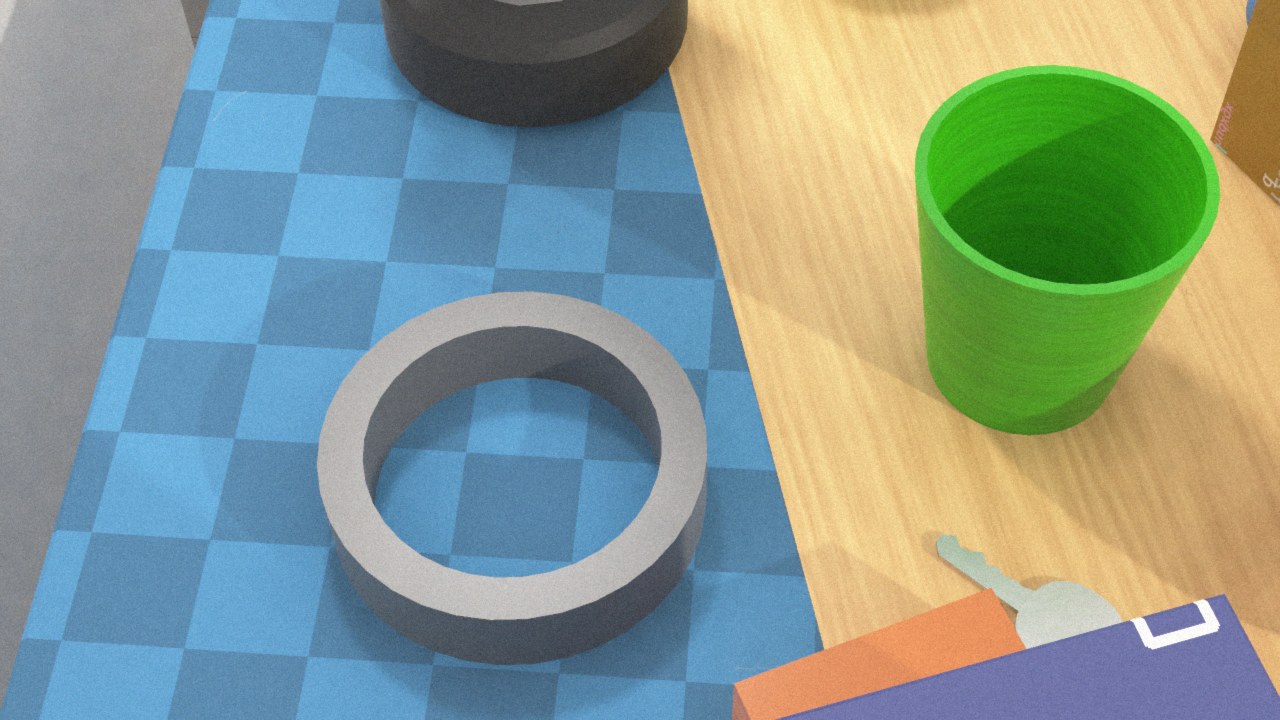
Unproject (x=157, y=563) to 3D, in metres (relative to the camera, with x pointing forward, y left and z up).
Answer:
(0.501, 0.125, -0.053)

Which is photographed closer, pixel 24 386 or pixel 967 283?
pixel 967 283

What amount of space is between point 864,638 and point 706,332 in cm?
11.7

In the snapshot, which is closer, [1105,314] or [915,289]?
[1105,314]

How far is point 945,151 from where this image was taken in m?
0.49

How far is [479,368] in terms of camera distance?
52.6cm

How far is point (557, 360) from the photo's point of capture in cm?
52.4

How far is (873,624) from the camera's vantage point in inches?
19.17

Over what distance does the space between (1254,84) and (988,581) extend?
170 mm

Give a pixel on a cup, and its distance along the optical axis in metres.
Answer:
(1057, 217), 0.525 metres

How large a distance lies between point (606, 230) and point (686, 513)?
0.377 ft

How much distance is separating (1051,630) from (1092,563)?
25 millimetres

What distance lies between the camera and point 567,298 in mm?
518

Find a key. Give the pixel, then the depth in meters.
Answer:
(1030, 606), 0.486 meters

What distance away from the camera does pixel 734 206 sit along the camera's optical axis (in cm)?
56.7

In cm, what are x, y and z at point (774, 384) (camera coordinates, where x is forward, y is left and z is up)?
(53.0, -3.7, -0.7)

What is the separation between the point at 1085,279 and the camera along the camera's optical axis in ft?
1.75

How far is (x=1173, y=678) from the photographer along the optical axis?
0.832 feet

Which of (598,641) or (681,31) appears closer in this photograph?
(598,641)
